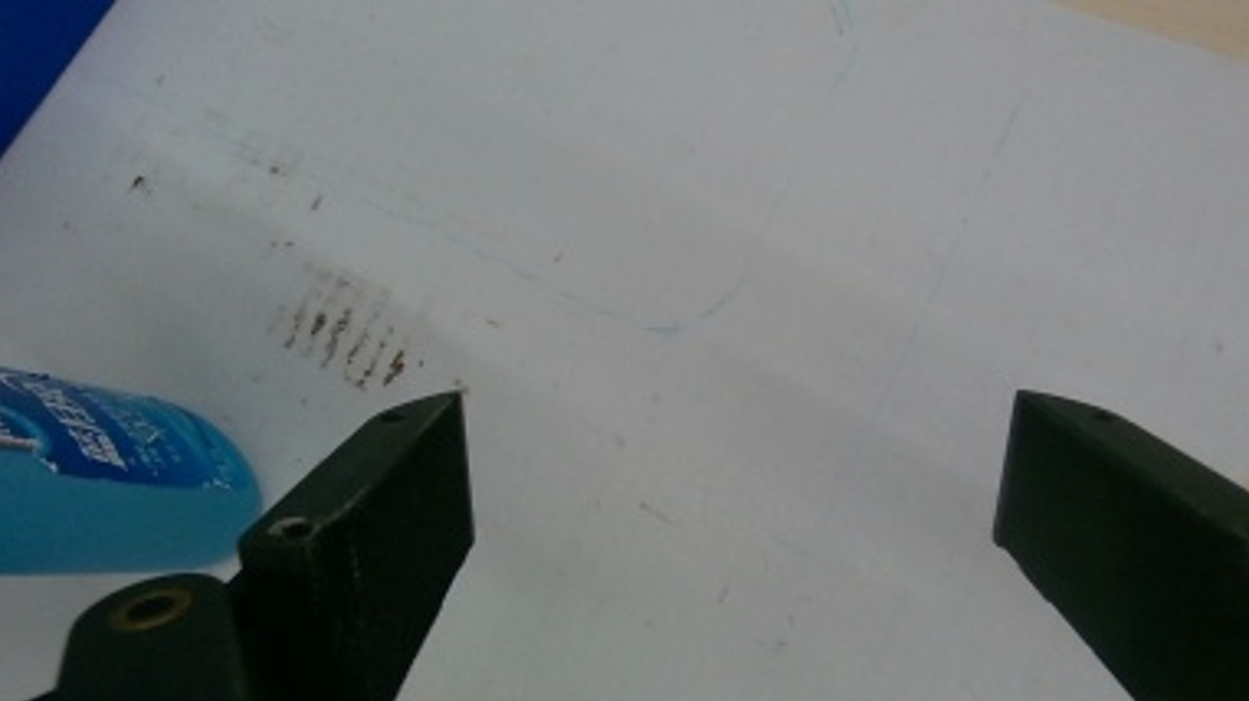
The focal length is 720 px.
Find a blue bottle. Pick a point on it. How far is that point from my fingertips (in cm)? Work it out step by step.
Where the fingertips would meet: at (724, 434), depth ~ 11.2 cm
Blue bottle: at (116, 486), depth ~ 23.9 cm
Forward = object depth - fingertip depth = 23.9 - 11.2 = 12.7 cm
Right of the fingertips ~ -19.5 cm
Down from the fingertips ~ 2.5 cm
Straight-line distance = sqrt(forward**2 + right**2 + down**2) = sqrt(12.7**2 + (-19.5)**2 + 2.5**2) = 23.4 cm
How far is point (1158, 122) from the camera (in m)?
0.280
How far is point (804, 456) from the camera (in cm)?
27.3
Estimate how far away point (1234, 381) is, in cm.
25.5
